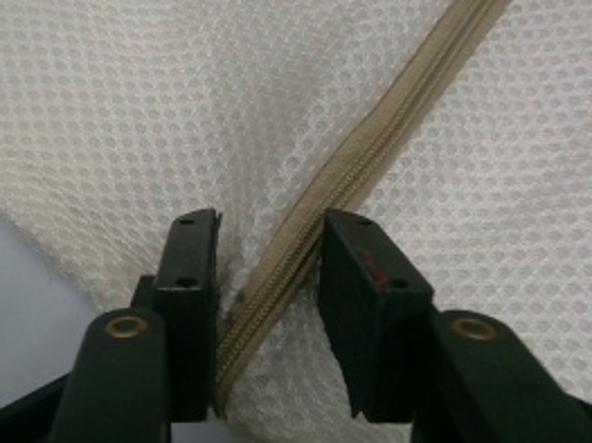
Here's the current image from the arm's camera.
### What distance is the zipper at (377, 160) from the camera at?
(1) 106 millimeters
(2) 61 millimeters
1

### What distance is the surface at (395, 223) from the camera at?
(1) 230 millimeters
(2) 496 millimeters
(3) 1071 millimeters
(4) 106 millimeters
4

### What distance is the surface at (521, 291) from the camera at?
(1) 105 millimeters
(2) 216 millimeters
1

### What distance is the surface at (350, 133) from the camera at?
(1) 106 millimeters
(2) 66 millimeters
1

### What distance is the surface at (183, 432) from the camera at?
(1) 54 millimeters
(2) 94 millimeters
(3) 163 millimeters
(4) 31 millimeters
2

